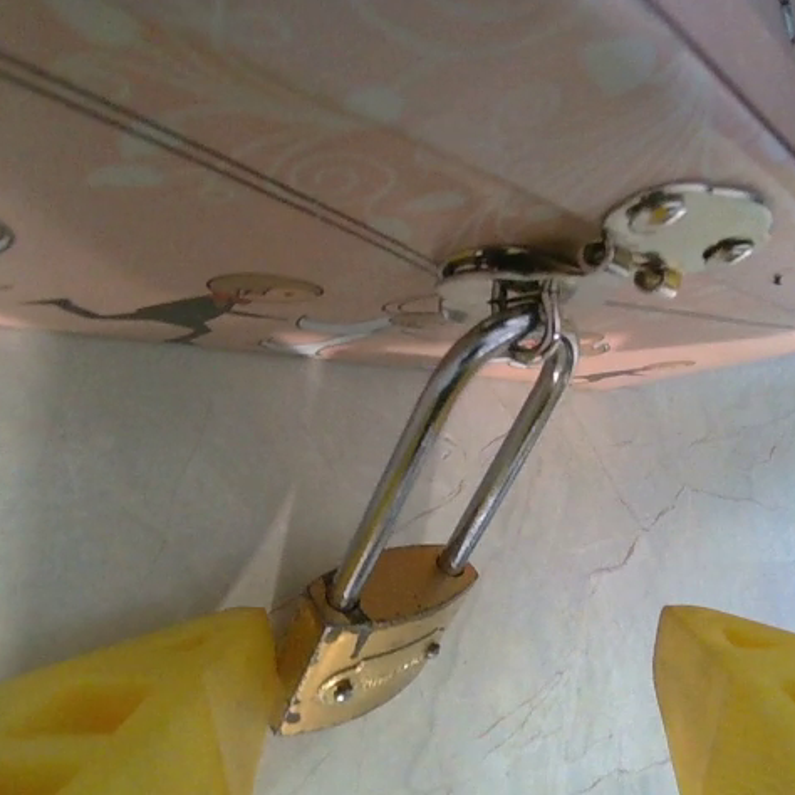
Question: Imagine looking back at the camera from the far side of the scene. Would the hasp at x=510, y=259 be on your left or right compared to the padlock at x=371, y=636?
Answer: Left.

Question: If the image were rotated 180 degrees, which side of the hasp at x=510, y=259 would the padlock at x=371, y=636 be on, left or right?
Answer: Right.

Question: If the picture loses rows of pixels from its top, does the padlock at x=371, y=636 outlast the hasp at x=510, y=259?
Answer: Yes.

